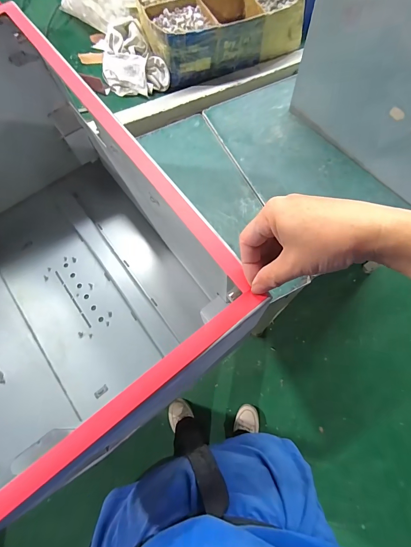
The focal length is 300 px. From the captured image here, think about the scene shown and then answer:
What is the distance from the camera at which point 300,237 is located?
0.197 metres

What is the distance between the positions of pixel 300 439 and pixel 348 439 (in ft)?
0.603

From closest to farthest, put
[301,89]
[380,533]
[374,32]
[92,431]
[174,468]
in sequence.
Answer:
[92,431]
[174,468]
[374,32]
[301,89]
[380,533]

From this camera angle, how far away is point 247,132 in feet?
2.360

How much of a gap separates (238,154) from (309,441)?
105.7 centimetres

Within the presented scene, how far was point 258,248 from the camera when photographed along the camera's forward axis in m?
0.246

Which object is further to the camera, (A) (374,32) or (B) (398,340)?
(B) (398,340)

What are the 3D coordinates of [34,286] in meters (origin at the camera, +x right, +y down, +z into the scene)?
(-0.333, 0.025, 0.605)

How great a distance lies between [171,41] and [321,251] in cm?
71.5

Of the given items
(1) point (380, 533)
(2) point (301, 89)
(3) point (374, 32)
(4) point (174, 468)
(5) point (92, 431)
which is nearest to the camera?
(5) point (92, 431)

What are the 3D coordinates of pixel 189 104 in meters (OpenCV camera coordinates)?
(-0.040, -0.431, 0.747)

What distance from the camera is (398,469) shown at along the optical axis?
3.639ft

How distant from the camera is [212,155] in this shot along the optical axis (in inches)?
27.42

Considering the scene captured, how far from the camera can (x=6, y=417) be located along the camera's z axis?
444 mm

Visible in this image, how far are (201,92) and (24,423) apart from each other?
2.591ft

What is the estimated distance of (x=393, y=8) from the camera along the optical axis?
1.427 feet

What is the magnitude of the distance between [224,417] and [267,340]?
33.9 cm

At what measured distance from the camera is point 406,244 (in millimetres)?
168

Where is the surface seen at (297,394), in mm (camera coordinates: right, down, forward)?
(367, 476, 1195)

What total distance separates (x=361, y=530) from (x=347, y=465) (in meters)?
0.184

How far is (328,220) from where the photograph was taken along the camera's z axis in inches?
7.25

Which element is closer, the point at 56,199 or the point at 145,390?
the point at 145,390

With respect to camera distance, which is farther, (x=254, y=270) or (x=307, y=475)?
(x=307, y=475)
